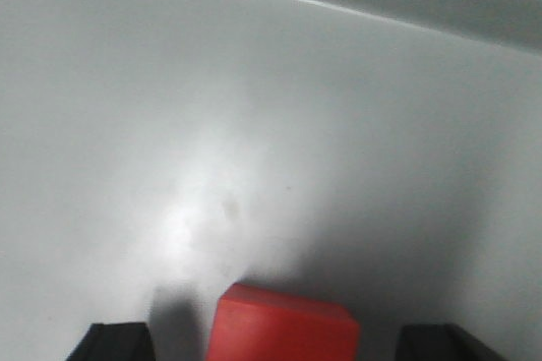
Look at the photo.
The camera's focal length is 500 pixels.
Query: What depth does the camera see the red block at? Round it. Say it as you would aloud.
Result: Twelve centimetres.
